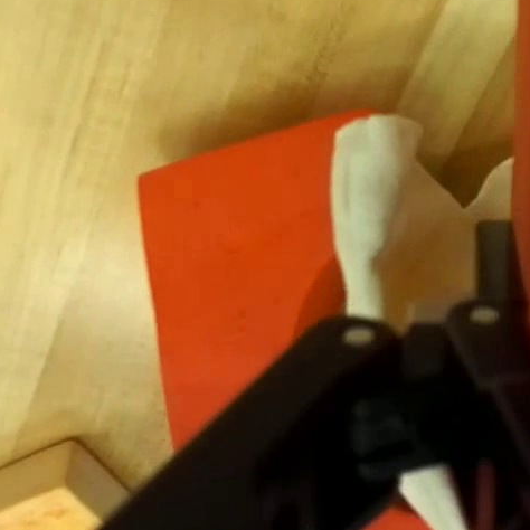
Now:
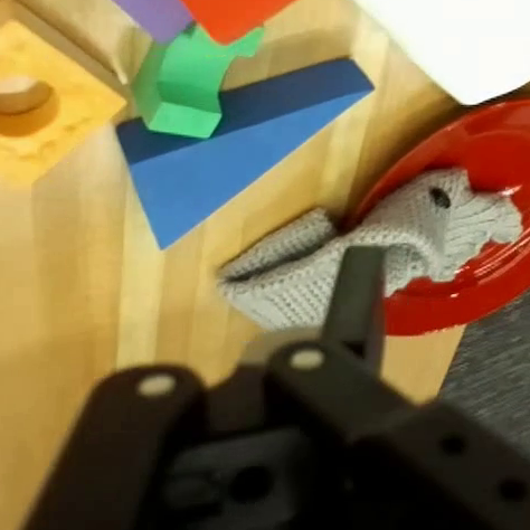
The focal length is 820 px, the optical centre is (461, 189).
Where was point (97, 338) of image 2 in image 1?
out of view
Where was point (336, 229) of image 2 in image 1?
out of view
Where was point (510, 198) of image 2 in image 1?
out of view
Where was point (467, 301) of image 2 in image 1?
out of view
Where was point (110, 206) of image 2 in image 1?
out of view
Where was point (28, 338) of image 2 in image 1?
out of view
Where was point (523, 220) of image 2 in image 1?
out of view
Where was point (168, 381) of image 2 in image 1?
on the gripper
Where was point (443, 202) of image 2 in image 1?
out of view
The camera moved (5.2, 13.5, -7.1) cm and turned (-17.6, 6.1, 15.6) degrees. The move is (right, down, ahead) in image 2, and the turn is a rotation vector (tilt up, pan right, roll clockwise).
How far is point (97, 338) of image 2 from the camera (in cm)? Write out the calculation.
Same point in image 1: out of view, so can't triangulate
Depth ≈ 58.3 cm
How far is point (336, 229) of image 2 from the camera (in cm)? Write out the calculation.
Same point in image 1: out of view, so can't triangulate
Depth ≈ 61.8 cm
